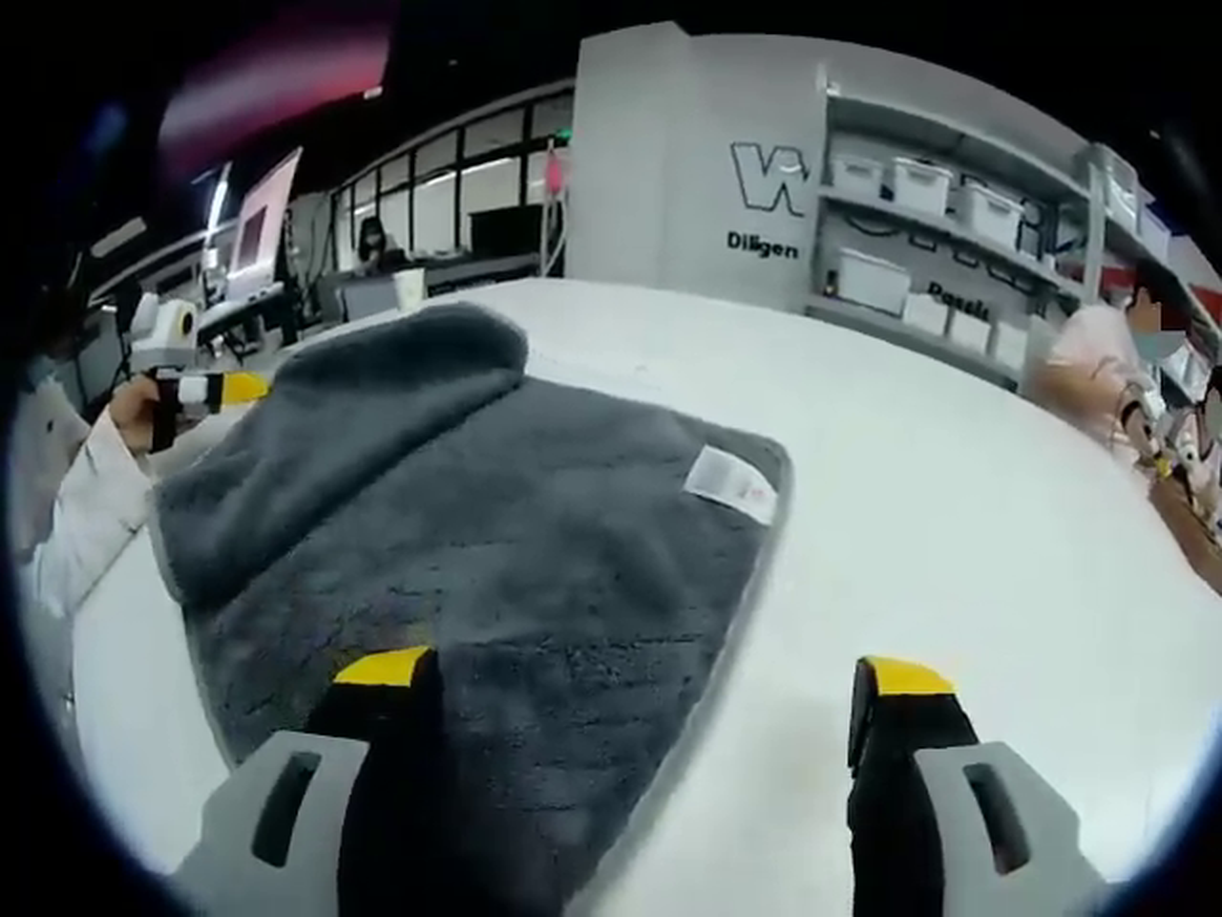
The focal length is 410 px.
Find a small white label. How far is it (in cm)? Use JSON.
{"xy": [722, 478], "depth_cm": 21.7}
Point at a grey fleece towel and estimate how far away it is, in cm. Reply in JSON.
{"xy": [413, 491], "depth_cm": 19.9}
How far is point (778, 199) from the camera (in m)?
1.93
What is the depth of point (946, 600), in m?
0.15
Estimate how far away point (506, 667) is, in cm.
12.3
